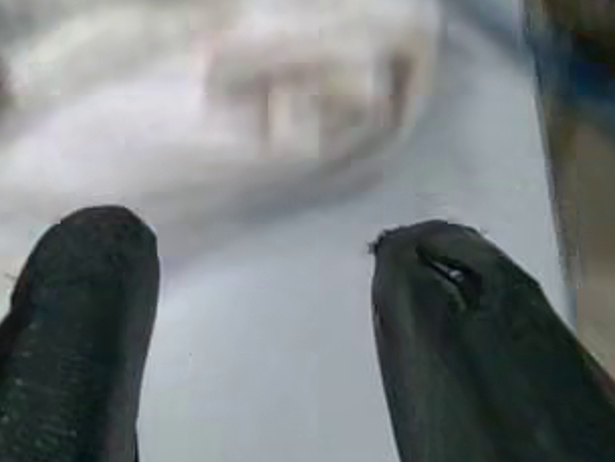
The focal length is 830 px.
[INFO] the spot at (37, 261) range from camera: 8.3 centimeters
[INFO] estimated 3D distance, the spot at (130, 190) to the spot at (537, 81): 14.4 centimeters
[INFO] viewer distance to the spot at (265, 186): 26.3 centimeters
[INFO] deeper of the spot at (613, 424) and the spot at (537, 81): the spot at (537, 81)
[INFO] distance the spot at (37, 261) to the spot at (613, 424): 5.5 centimeters
